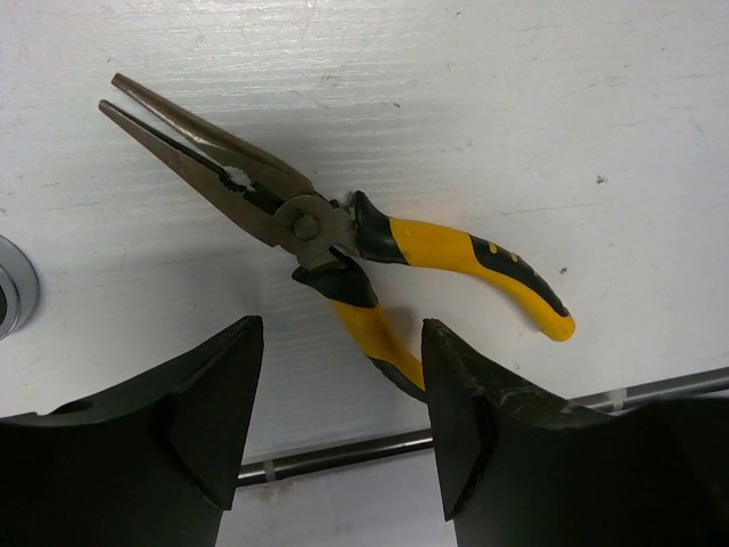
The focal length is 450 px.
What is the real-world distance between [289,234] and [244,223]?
1.4cm

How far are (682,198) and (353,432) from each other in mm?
154

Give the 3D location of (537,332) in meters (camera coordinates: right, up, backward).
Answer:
(0.073, -0.022, -0.178)

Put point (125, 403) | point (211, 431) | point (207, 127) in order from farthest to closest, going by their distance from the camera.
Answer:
1. point (207, 127)
2. point (211, 431)
3. point (125, 403)

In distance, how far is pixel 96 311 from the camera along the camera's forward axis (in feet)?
0.465

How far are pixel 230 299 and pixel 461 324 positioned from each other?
0.085 metres

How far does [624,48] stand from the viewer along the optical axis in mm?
135

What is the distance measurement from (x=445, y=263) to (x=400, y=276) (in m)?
0.018

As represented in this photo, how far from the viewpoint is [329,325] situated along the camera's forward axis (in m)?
0.160

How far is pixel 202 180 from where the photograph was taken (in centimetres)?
12.5

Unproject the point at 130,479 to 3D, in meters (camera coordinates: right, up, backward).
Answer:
(-0.033, -0.030, -0.065)

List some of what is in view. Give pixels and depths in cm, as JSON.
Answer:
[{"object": "metal rail", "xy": [342, 450], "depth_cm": 18.7}]

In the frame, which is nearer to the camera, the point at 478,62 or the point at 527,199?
the point at 478,62

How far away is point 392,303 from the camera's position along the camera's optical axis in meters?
0.160

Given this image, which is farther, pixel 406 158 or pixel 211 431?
pixel 406 158

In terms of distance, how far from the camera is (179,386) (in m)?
0.087

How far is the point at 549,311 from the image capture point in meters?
0.162

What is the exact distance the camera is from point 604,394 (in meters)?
0.202
